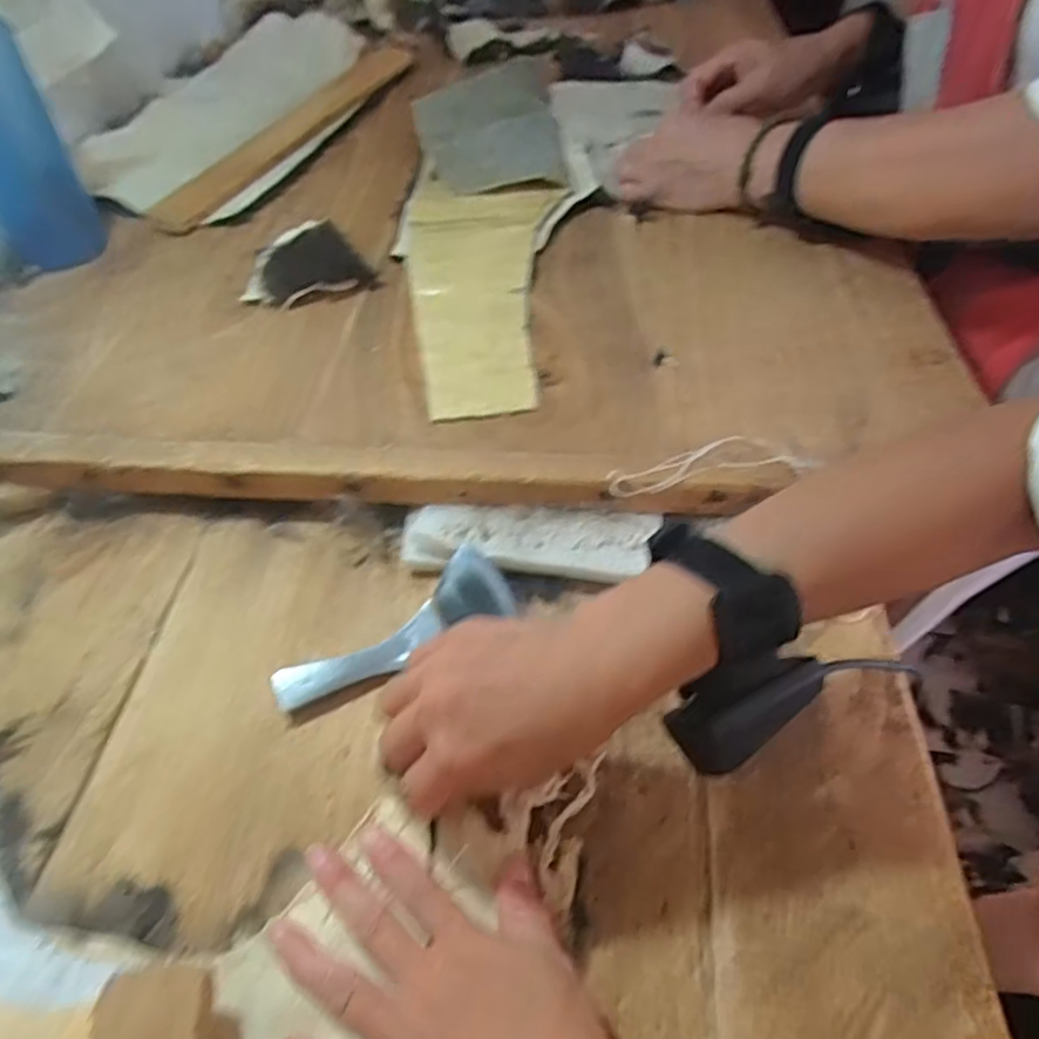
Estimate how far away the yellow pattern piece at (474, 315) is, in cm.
56.0
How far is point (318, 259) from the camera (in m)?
0.546
